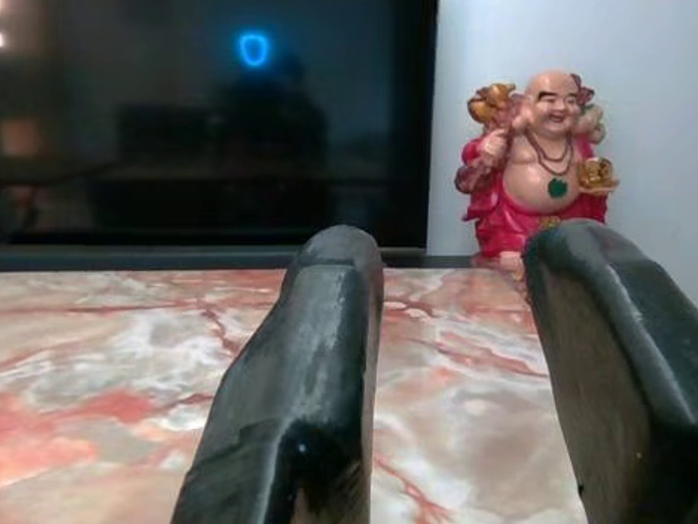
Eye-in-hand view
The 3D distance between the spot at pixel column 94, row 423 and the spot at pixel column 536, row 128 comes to 107 centimeters.
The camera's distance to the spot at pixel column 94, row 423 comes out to 48 centimeters.
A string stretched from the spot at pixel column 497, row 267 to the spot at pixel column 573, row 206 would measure 22 centimeters.
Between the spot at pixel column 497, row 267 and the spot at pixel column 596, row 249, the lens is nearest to the spot at pixel column 596, row 249.
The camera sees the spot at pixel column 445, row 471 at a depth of 42 centimeters.
